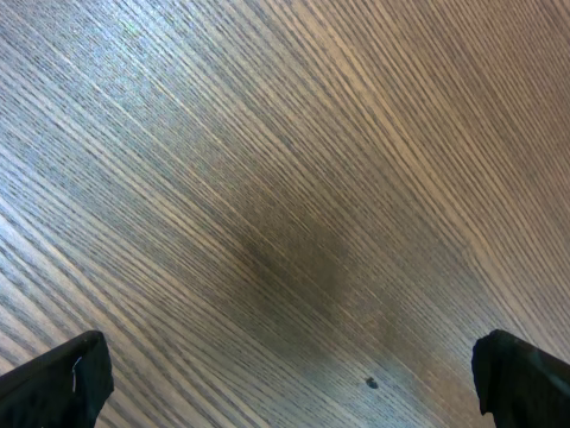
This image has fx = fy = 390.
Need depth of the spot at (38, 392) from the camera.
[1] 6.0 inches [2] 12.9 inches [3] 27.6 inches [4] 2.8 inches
[4]
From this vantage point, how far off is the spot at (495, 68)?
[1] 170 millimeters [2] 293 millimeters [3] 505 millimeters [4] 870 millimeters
[1]
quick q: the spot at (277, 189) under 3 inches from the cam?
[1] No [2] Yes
[1]
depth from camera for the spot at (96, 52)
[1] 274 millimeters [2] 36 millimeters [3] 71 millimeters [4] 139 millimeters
[4]
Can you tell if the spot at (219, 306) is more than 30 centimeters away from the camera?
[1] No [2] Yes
[1]
